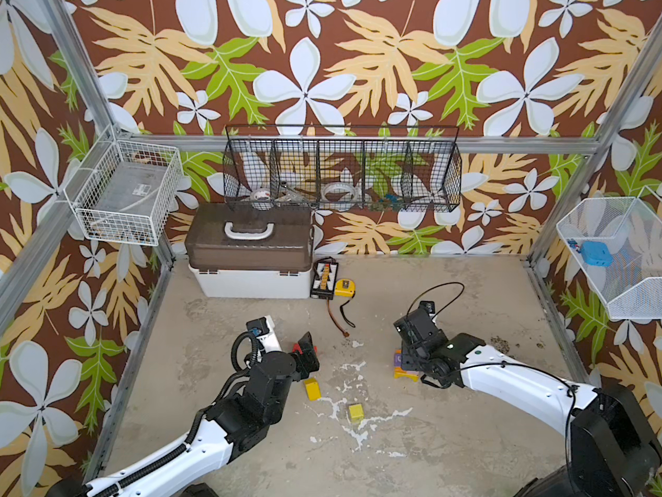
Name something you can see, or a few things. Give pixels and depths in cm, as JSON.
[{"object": "yellow-green small cube", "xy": [356, 415], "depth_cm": 88.7}, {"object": "brown lid white toolbox", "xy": [236, 251], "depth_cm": 98.6}, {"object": "aluminium corner frame post", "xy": [610, 125], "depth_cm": 90.5}, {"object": "blue object in basket", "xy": [597, 253], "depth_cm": 87.1}, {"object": "black charging board yellow connectors", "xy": [326, 270], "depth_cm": 117.1}, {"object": "yellow tape measure", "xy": [344, 287], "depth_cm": 112.8}]
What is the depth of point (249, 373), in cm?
58.9
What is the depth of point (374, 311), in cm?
109.0
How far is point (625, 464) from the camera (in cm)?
44.4
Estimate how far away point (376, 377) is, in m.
0.97
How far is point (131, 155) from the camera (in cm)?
96.0
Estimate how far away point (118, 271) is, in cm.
99.2
